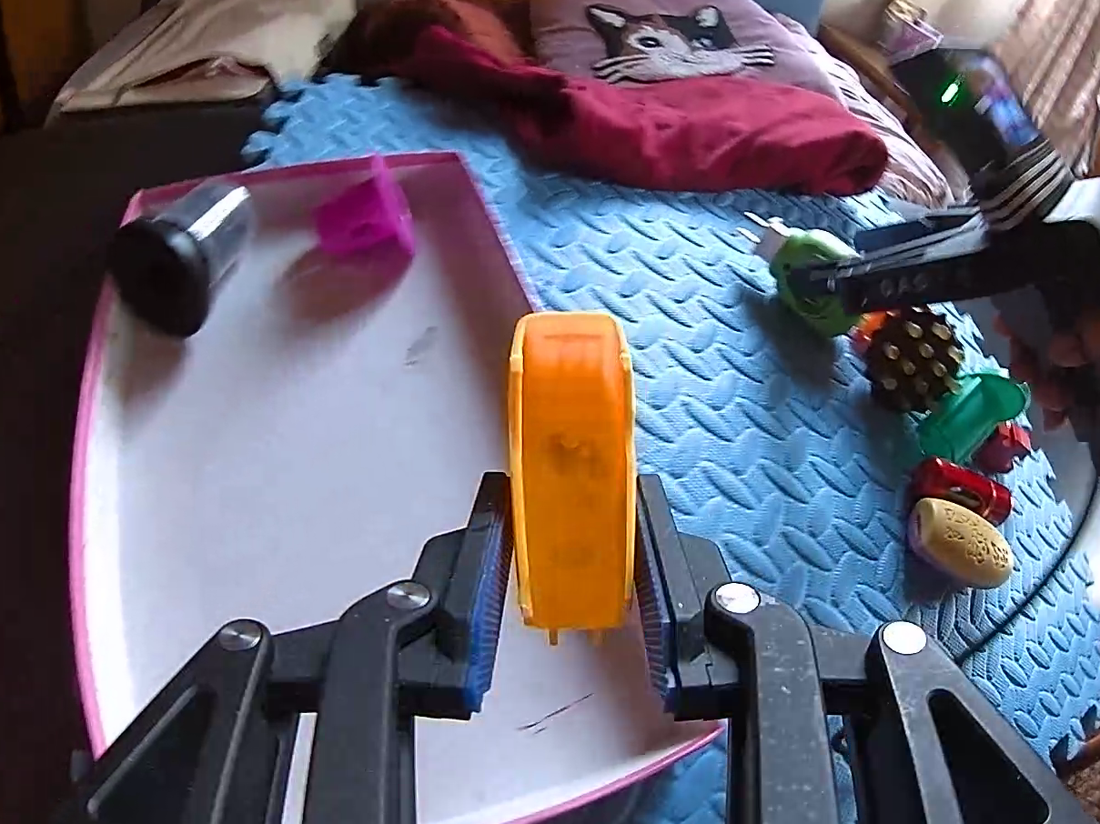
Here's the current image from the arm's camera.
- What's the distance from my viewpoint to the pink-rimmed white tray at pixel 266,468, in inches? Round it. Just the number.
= 7
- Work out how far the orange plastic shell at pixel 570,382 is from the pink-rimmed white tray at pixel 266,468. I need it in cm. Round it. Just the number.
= 14
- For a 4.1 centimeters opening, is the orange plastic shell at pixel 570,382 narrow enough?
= yes
